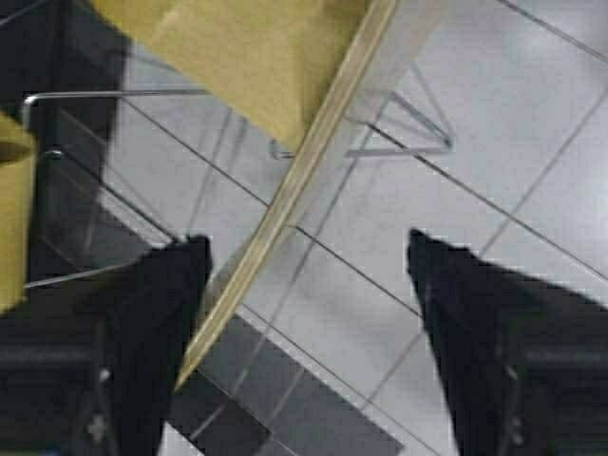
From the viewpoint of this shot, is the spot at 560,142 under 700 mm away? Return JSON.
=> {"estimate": false}
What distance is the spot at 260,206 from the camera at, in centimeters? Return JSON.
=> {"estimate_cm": 122.3}
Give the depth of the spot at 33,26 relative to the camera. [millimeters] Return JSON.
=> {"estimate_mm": 1202}
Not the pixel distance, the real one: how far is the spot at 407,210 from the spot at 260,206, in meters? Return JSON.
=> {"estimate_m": 0.308}
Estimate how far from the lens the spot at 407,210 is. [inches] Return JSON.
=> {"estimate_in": 42.4}
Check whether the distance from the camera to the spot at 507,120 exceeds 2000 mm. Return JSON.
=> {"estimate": false}
